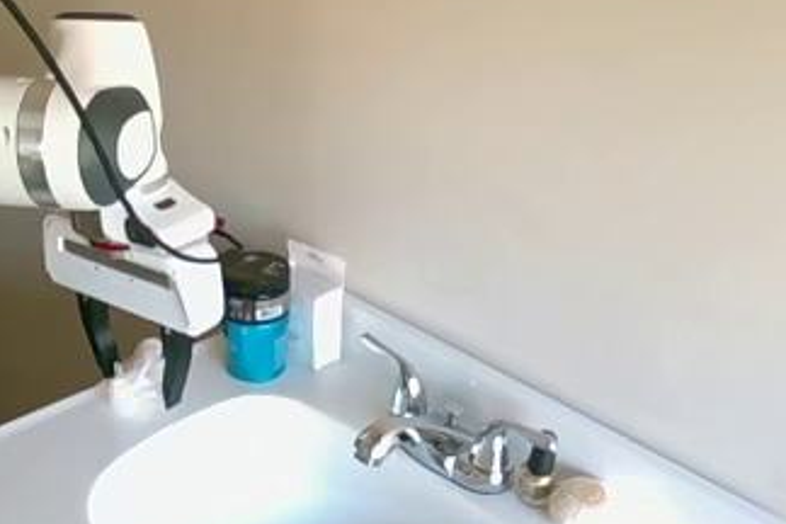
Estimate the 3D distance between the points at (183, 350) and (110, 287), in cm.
8.6
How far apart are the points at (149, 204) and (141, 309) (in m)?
0.100
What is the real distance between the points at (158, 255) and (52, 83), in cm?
16.1
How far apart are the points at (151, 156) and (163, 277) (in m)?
0.113
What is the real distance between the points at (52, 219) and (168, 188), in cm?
12.9
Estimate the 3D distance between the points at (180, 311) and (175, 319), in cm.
1.2
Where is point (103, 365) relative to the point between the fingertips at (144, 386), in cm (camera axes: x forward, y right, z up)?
0.7, -4.2, 2.1
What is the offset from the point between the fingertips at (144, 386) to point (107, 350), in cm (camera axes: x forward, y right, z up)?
0.1, -3.5, 3.5
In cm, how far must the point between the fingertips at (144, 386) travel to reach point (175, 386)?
5.6
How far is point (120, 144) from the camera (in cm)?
68.6
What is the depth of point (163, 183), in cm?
80.7
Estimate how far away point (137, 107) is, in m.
0.700
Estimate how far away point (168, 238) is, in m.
0.770
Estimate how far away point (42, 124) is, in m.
0.666
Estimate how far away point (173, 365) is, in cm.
86.8
